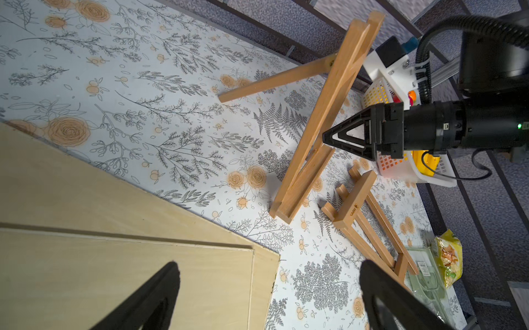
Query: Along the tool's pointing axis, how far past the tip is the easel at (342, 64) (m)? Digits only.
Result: 0.132
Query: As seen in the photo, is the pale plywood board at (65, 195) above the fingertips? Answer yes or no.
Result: yes
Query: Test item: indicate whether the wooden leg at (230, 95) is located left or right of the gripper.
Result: left
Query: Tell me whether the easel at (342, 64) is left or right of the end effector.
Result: right
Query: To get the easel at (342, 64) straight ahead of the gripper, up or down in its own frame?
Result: up
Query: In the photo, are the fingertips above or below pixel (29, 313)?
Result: above
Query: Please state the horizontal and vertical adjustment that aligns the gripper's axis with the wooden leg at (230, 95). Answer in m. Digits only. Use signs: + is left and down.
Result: +0.067, -0.039
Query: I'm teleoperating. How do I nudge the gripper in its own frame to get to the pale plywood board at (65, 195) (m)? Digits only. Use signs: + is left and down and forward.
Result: +0.223, +0.033, +0.106
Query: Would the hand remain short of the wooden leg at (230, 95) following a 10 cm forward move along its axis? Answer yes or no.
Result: yes
